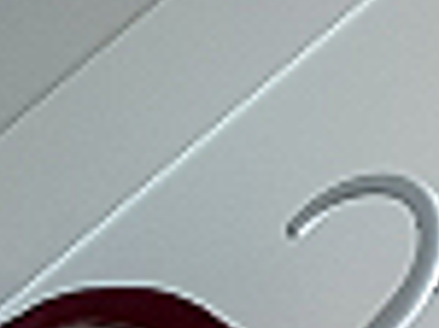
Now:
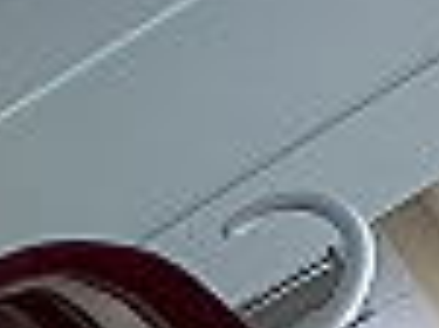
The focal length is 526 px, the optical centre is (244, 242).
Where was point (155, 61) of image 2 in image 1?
out of view
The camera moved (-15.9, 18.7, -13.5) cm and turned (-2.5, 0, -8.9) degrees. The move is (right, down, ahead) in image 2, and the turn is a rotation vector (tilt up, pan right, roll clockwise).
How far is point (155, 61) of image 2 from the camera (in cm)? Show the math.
Match in image 1: out of view, so can't triangulate
Depth by eye ≈ 55.5 cm
